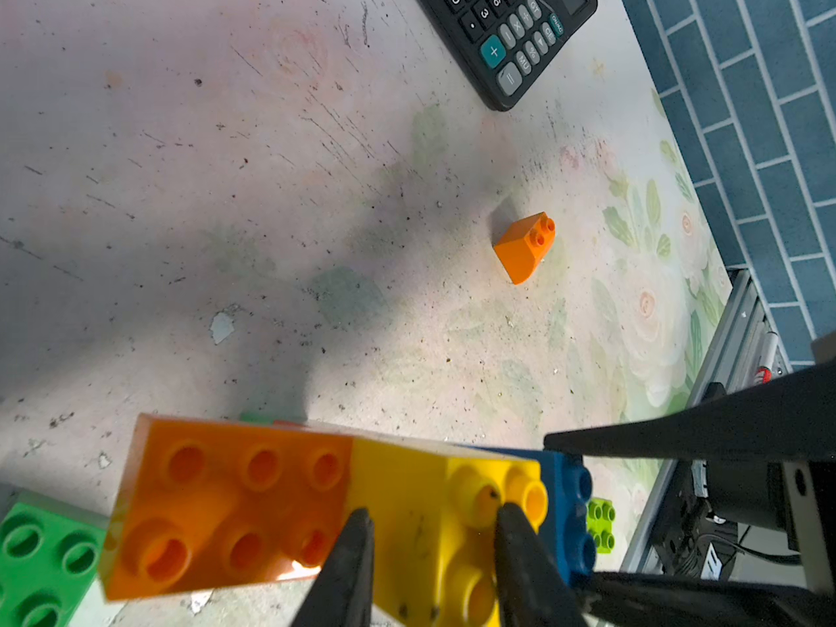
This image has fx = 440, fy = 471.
Query: How far from the tips of my gripper is the orange oblong plastic brick at pixel <525, 244>?
[1] 143 mm
[2] 479 mm
[3] 320 mm
[4] 214 mm
Result: 4
Query: For a straight-on approach to the green square plastic brick at pixel <29, 576>, what lateral and vertical repositioning does the gripper need first?
[1] left 121 mm; down 49 mm
[2] left 121 mm; up 49 mm
[3] right 121 mm; up 49 mm
[4] right 121 mm; down 49 mm
Result: 1
Query: From the camera, how far is the green square plastic brick at pixel <29, 576>?
[1] 278 mm
[2] 62 mm
[3] 131 mm
[4] 591 mm
Result: 3
